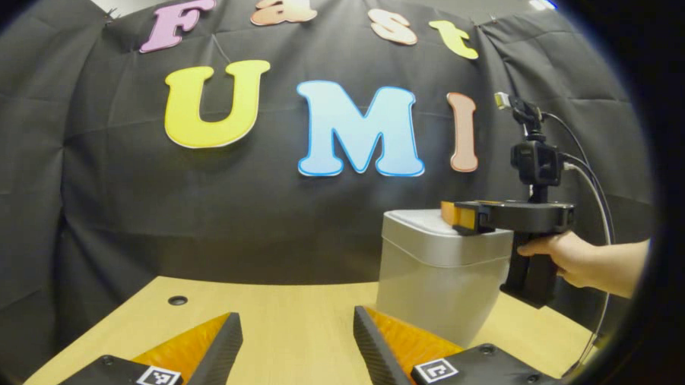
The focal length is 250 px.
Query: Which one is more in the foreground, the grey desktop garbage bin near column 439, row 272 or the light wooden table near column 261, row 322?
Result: The grey desktop garbage bin
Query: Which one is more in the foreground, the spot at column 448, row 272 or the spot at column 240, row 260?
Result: The spot at column 448, row 272
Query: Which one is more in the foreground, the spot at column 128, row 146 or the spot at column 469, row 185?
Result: The spot at column 128, row 146
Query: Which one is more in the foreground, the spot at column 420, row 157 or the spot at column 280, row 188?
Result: The spot at column 280, row 188
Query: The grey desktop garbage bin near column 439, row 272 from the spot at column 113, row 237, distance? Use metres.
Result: About 0.917 m
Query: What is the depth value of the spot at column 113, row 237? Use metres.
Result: About 0.525 m
